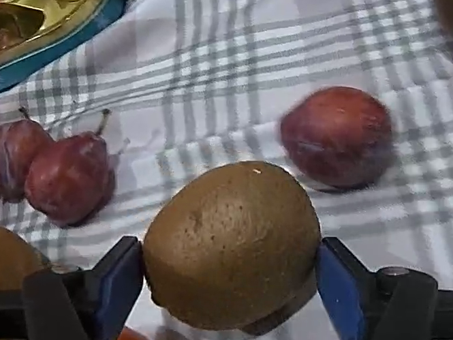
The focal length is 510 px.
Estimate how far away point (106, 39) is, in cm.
29.5
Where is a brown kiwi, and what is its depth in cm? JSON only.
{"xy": [233, 244], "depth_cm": 12.6}
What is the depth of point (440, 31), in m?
0.232
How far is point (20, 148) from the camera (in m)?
0.247
